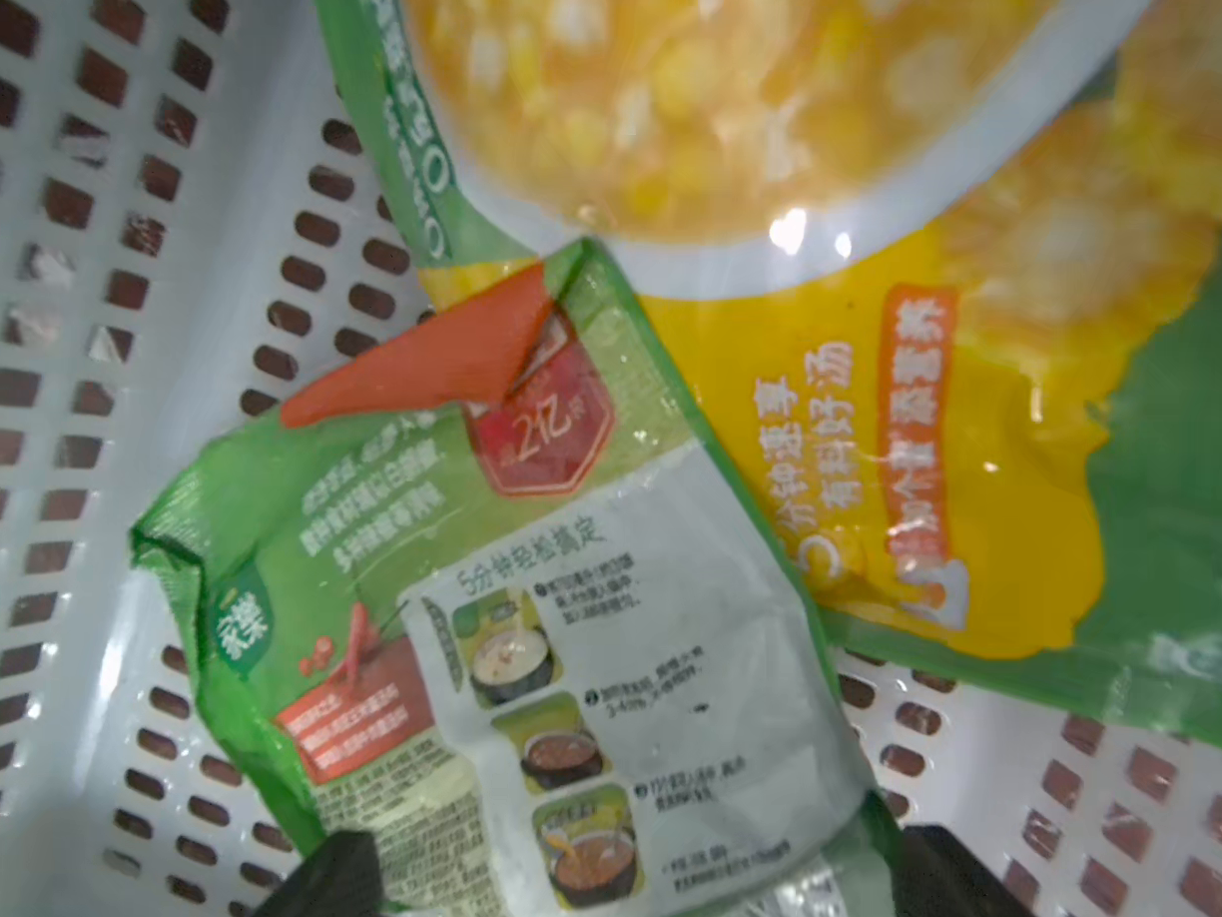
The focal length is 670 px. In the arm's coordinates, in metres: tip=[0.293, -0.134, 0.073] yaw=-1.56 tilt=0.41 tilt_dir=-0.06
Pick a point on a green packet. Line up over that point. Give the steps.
Green packet: pixel (499, 624)
Where the gripper would land: (633, 816)
Offset right in the picture ≈ -0.021 m
Offset up in the picture ≈ 0.027 m
Picture right, in the arm's axes = (cos(yaw), sin(yaw)) = (cos(-1.56), sin(-1.56)) = (0.011, -1.000)
Picture up, in the arm's axes = (-sin(yaw), cos(yaw)) = (1.000, 0.011)
Move = offset right × picture right + offset up × picture up = -0.021 × (0.011, -1.000) + 0.027 × (1.000, 0.011) = (0.027, 0.021) m
Goal = tip + move = (0.293, -0.134) + (0.027, 0.021) = (0.320, -0.113) m
Distance to move = √(0.027² + 0.021²) = 0.034 m
Lined up to begin with (within 0.02 m)? 0.034 ≥ 0.02, so no
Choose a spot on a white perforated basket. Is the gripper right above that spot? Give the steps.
White perforated basket: pixel (33, 234)
Where the gripper would land: (633, 816)
Offset right in the picture ≈ -0.100 m
Offset up in the picture ≈ 0.087 m
Picture right, in the arm's axes = (cos(yaw), sin(yaw)) = (cos(-1.56), sin(-1.56)) = (0.011, -1.000)
Picture up, in the arm's axes = (-sin(yaw), cos(yaw)) = (1.000, 0.011)
Move = offset right × picture right + offset up × picture up = -0.100 × (0.011, -1.000) + 0.087 × (1.000, 0.011) = (0.086, 0.101) m
Goal = tip + move = (0.293, -0.134) + (0.086, 0.101) = (0.379, -0.033) m
Distance to move = √(0.086² + 0.101²) = 0.133 m
Lined up (within 0.02 m)? 0.133 ≥ 0.02, so no
